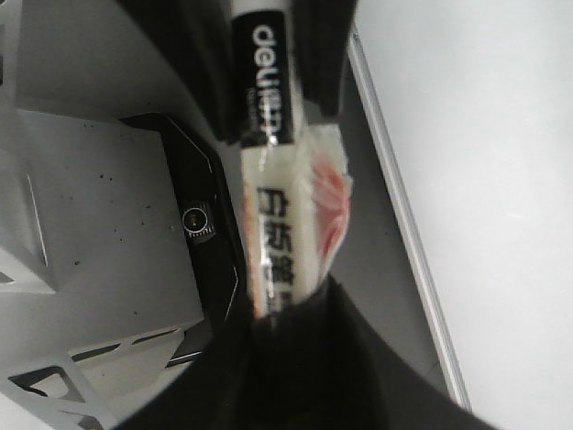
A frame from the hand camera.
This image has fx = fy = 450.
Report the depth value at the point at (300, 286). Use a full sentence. The distance from the camera to the point at (300, 286) is 103 millimeters.
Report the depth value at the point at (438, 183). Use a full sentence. The distance from the camera to the point at (438, 183) is 364 millimeters.
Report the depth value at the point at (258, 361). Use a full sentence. The distance from the camera to the point at (258, 361) is 85 millimeters.
